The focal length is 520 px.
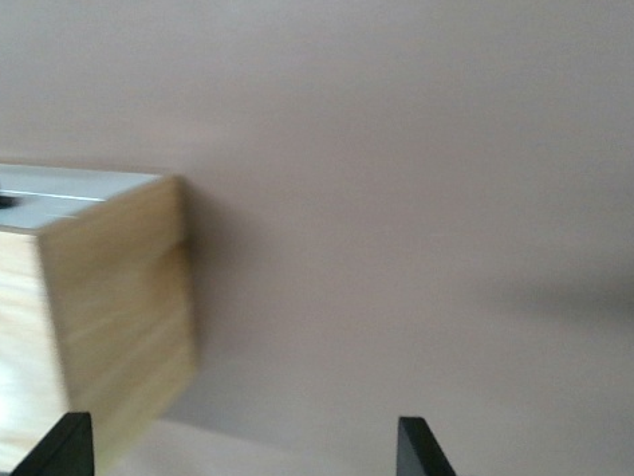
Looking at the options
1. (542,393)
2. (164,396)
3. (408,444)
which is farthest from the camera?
(164,396)

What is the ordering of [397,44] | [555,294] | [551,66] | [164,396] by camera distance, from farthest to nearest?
[164,396] > [555,294] > [397,44] > [551,66]

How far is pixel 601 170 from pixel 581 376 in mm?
191

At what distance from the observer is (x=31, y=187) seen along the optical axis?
501 mm

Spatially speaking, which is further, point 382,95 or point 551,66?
point 382,95

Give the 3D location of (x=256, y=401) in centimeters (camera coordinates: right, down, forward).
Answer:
(-7.3, 19.7, 62.1)

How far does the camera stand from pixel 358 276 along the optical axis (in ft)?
1.717

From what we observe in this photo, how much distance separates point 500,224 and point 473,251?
0.111ft

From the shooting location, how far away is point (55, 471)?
121 mm

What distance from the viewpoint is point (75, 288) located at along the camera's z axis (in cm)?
41.6

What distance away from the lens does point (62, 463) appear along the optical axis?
0.125 meters

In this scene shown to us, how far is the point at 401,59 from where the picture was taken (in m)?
0.444

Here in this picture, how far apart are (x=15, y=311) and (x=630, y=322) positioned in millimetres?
514

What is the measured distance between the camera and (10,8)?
0.544m

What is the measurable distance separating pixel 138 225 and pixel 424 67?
11.65 inches

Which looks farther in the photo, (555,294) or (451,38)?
(555,294)

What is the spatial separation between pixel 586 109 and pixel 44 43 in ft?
1.755

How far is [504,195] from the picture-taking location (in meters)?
0.456

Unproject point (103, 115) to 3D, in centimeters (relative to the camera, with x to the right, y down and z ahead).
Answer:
(-23.3, -13.4, 55.2)

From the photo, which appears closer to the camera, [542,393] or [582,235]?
[582,235]

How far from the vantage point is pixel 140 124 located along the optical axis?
1.777 feet

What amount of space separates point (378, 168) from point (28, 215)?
0.998ft

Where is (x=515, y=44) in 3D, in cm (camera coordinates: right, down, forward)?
(15.5, -15.2, 41.6)
